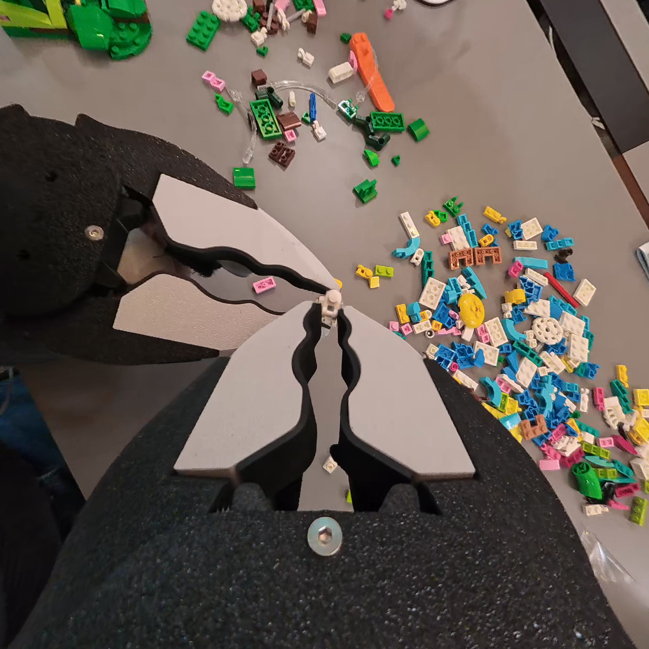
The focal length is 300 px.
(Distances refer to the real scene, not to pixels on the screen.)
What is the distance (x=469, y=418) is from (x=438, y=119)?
321 mm

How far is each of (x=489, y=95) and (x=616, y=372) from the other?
0.31m

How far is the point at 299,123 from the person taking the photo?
0.830 feet

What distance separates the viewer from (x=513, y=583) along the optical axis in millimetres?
43

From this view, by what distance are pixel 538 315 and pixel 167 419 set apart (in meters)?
0.32

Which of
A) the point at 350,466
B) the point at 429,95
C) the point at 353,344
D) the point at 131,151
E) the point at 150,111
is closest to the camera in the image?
the point at 350,466

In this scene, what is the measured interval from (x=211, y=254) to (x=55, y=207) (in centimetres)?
5.4

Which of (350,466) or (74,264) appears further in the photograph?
(74,264)

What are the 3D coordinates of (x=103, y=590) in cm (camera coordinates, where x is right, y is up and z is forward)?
(-3.2, -3.9, 4.3)

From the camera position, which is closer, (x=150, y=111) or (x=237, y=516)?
(x=237, y=516)

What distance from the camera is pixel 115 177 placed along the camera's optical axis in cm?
11.7

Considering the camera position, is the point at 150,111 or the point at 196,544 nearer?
the point at 196,544

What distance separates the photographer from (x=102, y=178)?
0.378 feet

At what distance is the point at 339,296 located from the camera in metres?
0.14

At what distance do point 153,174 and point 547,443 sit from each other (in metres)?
0.35

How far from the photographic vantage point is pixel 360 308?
24.9cm

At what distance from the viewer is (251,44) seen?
10.33 inches

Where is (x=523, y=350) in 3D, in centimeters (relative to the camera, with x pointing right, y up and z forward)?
(18.2, -2.4, 26.8)

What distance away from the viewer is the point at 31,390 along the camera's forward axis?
0.634ft

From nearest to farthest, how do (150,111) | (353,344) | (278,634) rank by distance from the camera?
(278,634) < (353,344) < (150,111)

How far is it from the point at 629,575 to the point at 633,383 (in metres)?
0.17

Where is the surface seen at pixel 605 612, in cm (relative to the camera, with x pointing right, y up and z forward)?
(4.3, -4.4, 4.3)

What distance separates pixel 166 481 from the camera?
60 mm
